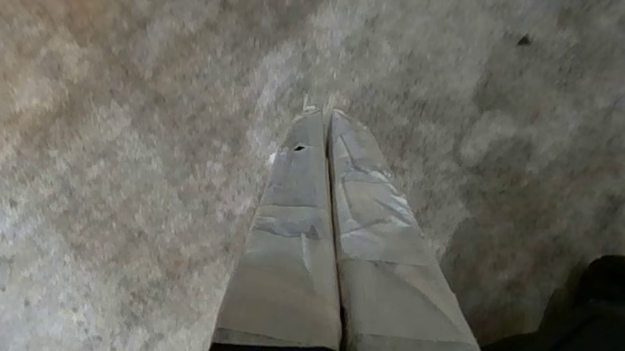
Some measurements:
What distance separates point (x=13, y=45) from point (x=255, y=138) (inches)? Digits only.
10.9
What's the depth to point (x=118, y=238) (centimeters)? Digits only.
55.3
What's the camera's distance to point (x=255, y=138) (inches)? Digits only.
21.5
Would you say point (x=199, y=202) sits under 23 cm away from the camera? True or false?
False.
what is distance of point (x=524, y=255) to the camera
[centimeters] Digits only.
57.4
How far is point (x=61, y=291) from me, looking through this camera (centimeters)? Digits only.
55.7
